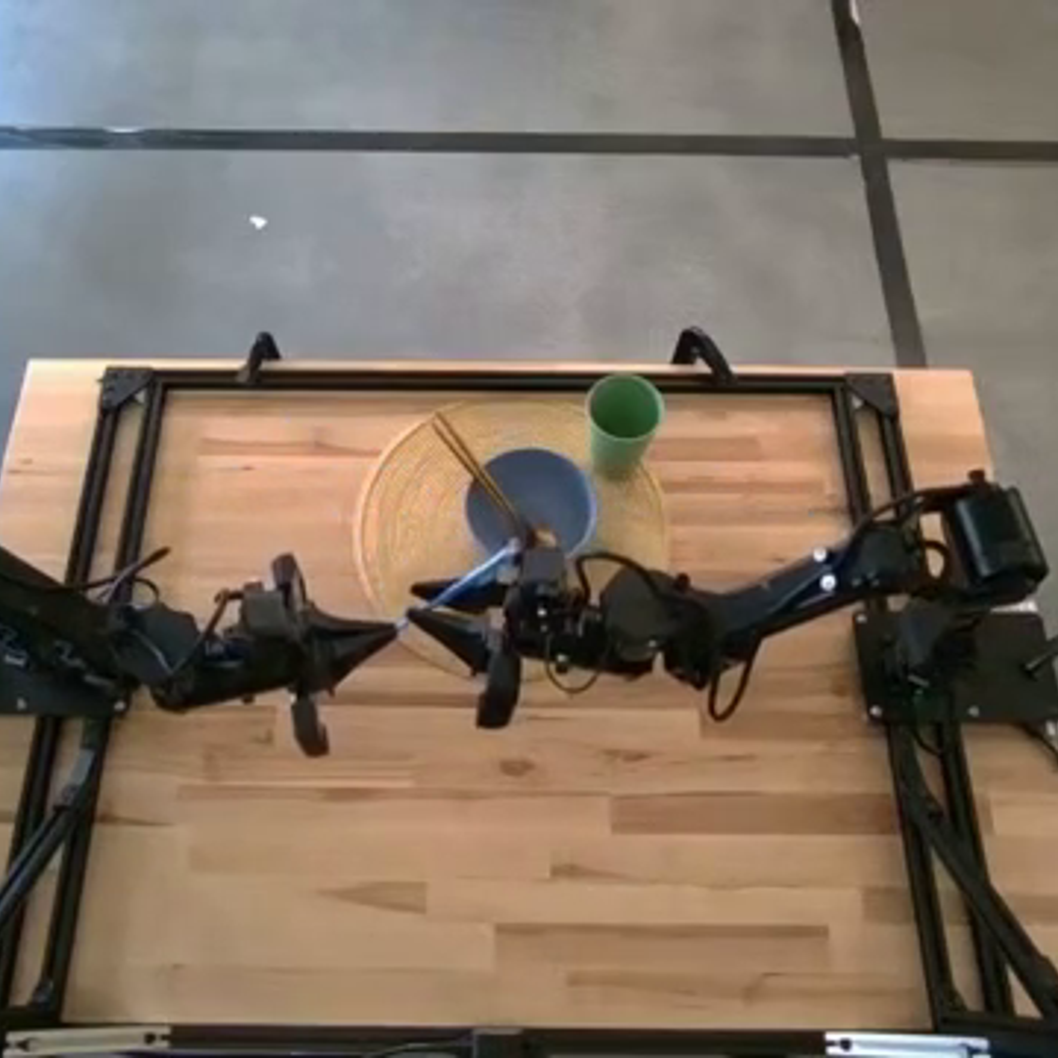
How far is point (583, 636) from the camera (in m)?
0.79
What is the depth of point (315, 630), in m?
0.82
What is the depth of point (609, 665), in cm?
80.0
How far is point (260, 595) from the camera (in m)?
0.78
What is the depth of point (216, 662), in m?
0.80
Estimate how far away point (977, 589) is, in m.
0.68
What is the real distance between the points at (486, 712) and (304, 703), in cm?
15.2
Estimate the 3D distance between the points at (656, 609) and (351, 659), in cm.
28.0
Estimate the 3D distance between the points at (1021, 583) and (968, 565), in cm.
3.7
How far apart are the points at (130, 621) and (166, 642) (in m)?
0.04
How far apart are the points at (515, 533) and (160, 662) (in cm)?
31.9
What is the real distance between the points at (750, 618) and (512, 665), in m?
0.20
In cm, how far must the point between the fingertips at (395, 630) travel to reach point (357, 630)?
3.4
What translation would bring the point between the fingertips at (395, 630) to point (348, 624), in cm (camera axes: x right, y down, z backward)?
-4.1, -0.6, 0.8
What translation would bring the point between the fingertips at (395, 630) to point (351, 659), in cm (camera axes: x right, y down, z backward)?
-3.9, 2.6, 0.3
